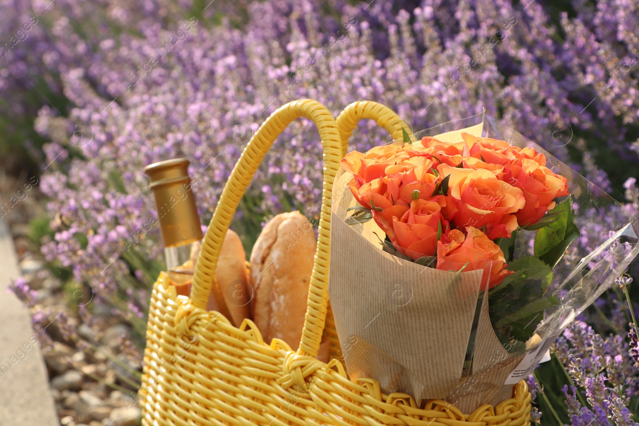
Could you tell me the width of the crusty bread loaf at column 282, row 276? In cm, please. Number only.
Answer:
5.7
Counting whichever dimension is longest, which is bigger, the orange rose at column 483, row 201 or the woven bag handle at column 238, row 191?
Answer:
woven bag handle
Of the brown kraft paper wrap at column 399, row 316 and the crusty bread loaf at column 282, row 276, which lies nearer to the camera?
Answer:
brown kraft paper wrap
